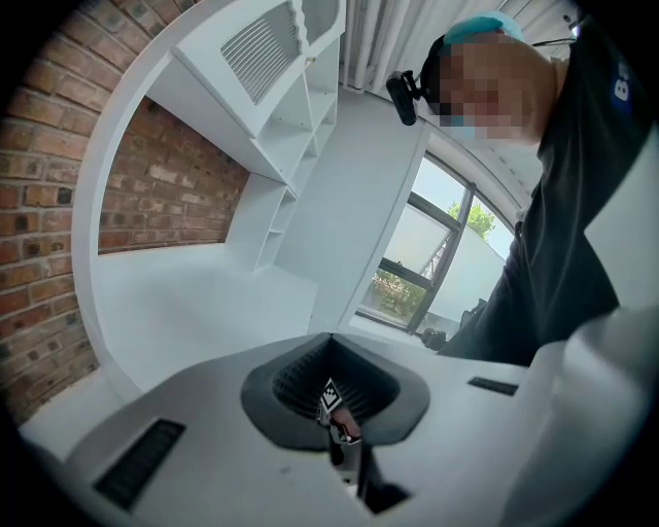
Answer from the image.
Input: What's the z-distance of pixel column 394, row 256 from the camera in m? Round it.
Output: Looks like 1.7 m.
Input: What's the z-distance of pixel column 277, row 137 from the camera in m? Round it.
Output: Looks like 0.7 m.
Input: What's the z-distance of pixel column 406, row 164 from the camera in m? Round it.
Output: Looks like 1.2 m.
